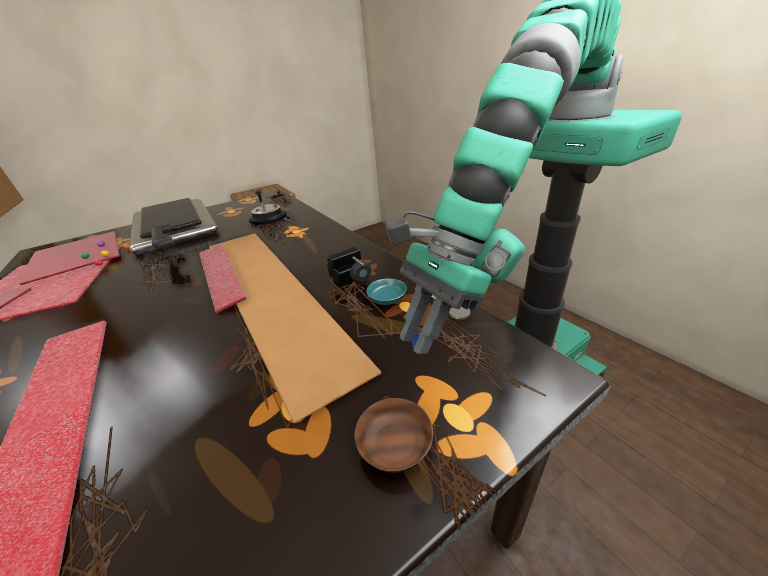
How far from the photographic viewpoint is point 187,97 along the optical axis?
211.8 cm

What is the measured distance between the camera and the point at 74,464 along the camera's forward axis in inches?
20.54

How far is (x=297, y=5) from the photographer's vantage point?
2240 mm

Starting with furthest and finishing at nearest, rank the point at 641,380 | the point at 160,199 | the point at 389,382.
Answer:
the point at 160,199
the point at 641,380
the point at 389,382

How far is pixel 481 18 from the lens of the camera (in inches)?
67.04

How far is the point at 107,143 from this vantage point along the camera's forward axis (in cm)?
199.7

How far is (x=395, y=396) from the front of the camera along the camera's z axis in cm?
59.4

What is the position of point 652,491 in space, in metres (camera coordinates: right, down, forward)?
(0.912, 0.691, 1.067)

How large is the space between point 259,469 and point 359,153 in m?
2.907

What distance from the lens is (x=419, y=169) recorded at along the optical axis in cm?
257.9

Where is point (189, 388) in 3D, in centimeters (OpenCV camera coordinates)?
(-40.6, 21.0, 65.5)

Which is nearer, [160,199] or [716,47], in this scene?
[716,47]

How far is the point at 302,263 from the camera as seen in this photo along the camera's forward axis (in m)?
1.094

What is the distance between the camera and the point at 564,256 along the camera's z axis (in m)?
1.084

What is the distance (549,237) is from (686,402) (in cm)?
100.9

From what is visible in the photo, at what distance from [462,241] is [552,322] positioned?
103.8 cm

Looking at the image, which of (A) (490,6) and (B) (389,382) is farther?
(A) (490,6)

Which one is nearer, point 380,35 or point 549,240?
point 549,240

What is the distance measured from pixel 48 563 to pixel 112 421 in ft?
0.771

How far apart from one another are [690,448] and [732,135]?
1143mm

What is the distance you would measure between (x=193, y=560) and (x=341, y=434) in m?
0.240

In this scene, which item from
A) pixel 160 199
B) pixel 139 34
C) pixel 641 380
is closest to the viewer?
pixel 641 380

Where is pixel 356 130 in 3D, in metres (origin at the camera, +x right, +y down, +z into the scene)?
(-0.249, -1.429, 2.849)
